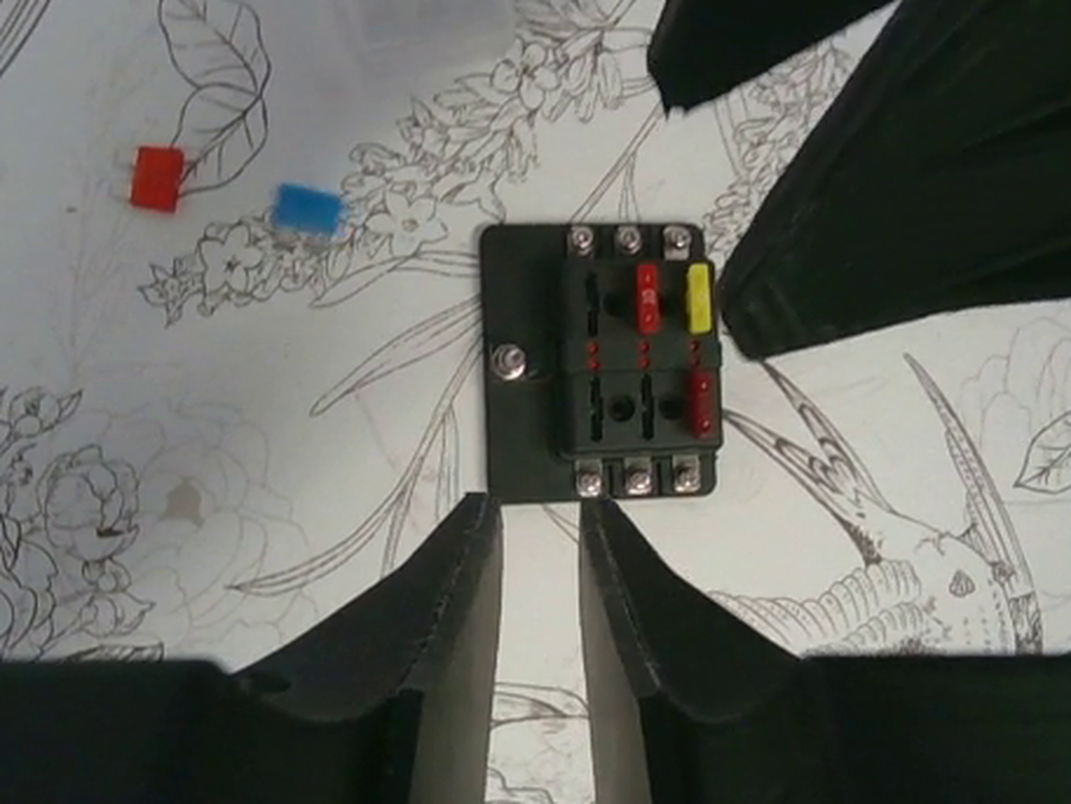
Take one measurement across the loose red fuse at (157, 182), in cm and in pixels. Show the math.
Physical size ≈ 1.9 cm
Edges: (155, 209), (161, 146)
Apparent size = √((161 − 155)² + (209 − 146)²) = 63 px
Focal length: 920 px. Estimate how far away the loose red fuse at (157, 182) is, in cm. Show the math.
Depth = focal length × physical size ÷ apparent size = 920 × 1.9 ÷ 63 = 27.7 cm
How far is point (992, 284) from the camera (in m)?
0.114
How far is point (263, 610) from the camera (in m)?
0.268
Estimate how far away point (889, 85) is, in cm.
9.5
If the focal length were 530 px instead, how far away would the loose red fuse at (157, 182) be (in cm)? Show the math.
Depth = focal length × physical size ÷ apparent size = 530 × 1.9 ÷ 63 = 16.0 cm
